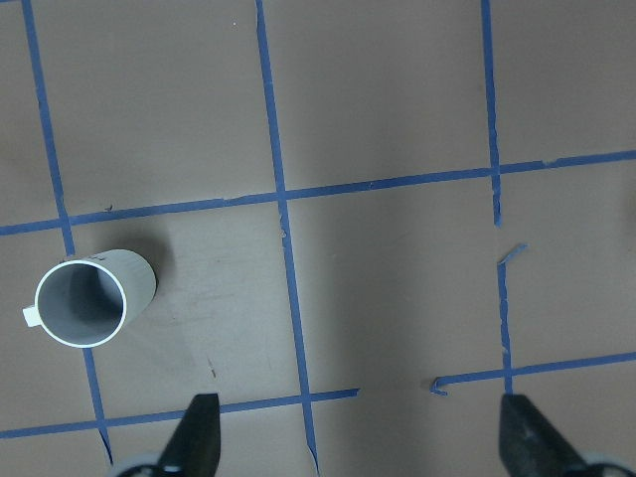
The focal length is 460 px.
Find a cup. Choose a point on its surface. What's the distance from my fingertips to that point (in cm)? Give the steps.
Where the fingertips would meet: pixel (356, 405), depth ≈ 16.0 cm
Cup: pixel (91, 295), depth ≈ 51.4 cm
Forward = object depth - fingertip depth = 51.4 - 16.0 = 35.4 cm
Right of the fingertips ≈ -26.8 cm
Down from the fingertips ≈ 0.4 cm
Distance = √(forward² + right² + down²) = √(35.4² + (-26.8)² + 0.4²) = 44.4 cm
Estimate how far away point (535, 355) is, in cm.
54.4
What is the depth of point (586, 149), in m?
0.516
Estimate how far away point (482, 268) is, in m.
0.529
